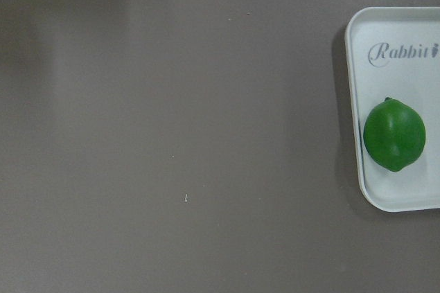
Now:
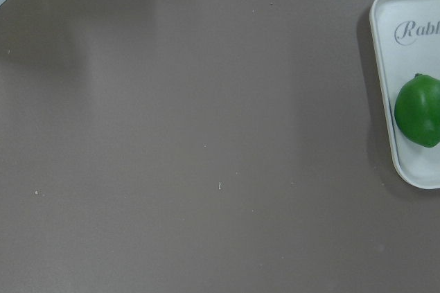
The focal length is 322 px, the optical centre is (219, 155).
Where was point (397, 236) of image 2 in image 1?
[358, 256]
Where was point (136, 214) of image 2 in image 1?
[97, 224]
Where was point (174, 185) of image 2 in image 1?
[139, 196]
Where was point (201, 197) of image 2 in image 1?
[165, 209]
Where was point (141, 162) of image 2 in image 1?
[105, 170]
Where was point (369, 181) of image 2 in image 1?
[335, 200]
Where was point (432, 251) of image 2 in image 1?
[391, 272]
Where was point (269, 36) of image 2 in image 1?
[244, 48]
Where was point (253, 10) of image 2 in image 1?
[229, 21]
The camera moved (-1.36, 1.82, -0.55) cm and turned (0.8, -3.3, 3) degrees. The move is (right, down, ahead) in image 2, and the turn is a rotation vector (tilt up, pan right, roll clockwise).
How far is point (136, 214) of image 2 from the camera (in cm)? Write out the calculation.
Same point in image 1: (97, 224)
Lens distortion: small
Corrected for the turn = (97, 224) rotated by (-0.8, 3.3, -3) degrees = (121, 233)
Disparity in y = 233 - 214 = 19 px
Pixels from centre = 233 - 155 = 78 px
Depth = (focal length * move down - pixels from centre * move ahead) / disparity = (322 * 1.82 - 78 * (-0.55)) / 19 = (586.04 - (-42.9)) / 19 = 628.94 / 19 = 33.1 cm
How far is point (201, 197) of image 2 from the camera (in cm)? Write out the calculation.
Same point in image 1: (165, 209)
Lens distortion: small
Corrected for the turn = (165, 209) rotated by (-0.8, 3.3, -3) degrees = (187, 215)
Disparity in y = 215 - 197 = 18 px
Pixels from centre = 215 - 155 = 60 px
Depth = (focal length * move down - pixels from centre * move ahead) / disparity = (322 * 1.82 - 60 * (-0.55)) / 18 = (586.04 - (-33)) / 18 = 619.04 / 18 = 34.4 cm
